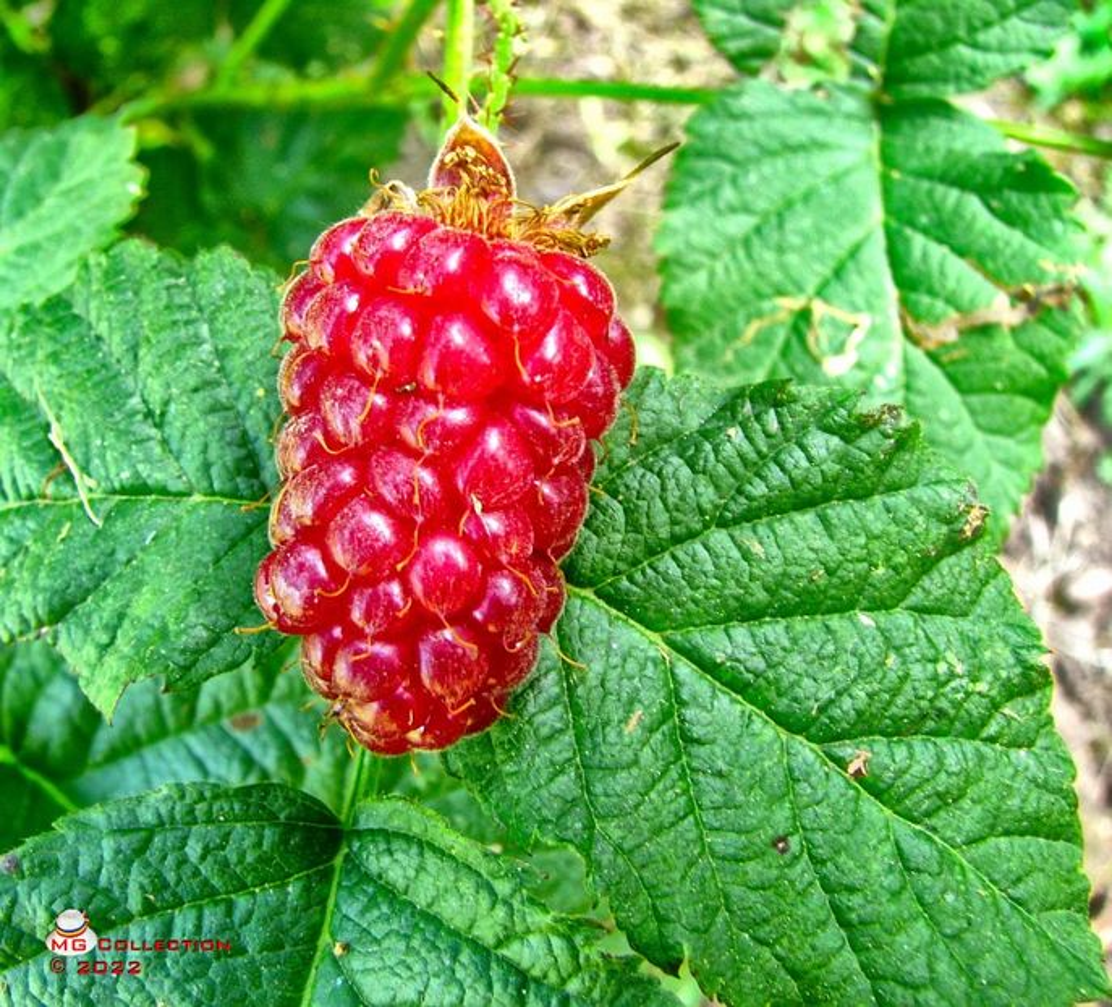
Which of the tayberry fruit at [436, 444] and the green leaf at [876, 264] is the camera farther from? the green leaf
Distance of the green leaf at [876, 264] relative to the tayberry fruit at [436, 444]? about 2.6 inches
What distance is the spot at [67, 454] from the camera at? about 5.1 inches
